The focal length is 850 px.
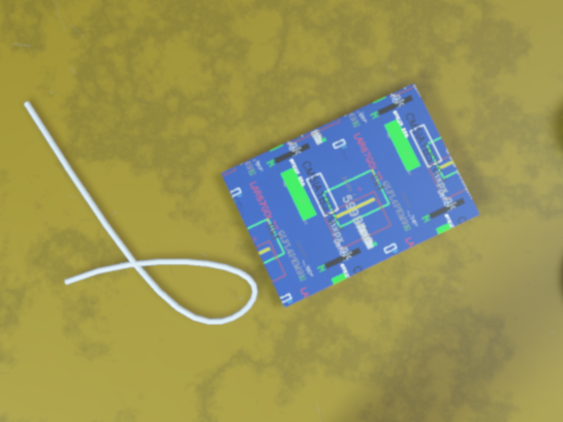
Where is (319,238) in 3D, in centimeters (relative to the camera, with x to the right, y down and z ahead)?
(3.4, 2.5, 75.6)

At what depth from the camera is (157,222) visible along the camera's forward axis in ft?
2.500

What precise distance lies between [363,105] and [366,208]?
97 mm

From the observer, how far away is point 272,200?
757 mm

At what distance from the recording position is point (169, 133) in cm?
77.0

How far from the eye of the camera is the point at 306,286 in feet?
2.467

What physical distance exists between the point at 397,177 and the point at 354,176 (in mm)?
38

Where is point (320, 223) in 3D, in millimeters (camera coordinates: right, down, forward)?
(35, 11, 758)

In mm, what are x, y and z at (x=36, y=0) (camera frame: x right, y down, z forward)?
(-226, -195, 774)

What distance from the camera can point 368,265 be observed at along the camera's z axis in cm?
75.7

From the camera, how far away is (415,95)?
773 millimetres

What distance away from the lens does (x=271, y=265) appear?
0.752m

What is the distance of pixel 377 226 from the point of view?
2.495ft

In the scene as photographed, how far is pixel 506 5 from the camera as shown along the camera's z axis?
2.620 feet
